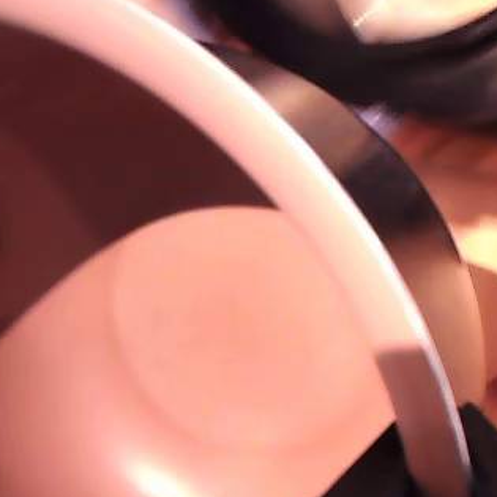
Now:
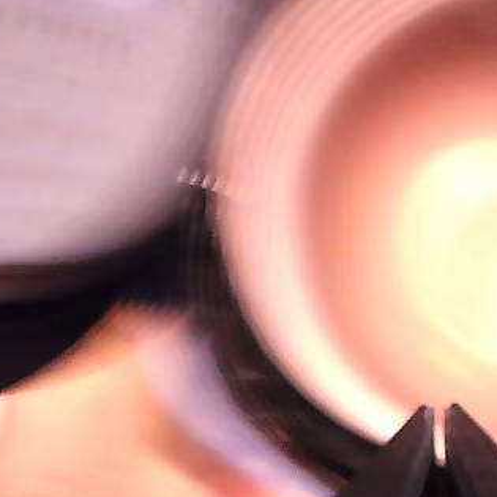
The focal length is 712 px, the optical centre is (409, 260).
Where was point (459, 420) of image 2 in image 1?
on the gripper
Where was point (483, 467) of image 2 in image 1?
on the gripper
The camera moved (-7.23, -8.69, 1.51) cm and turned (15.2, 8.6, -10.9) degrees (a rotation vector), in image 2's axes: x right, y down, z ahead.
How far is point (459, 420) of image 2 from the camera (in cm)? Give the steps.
Same point in image 1: it moves with the camera, so can't triangulate
Depth ~ 12.3 cm
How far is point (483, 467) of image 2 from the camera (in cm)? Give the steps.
Same point in image 1: it moves with the camera, so can't triangulate
Depth ~ 10.4 cm
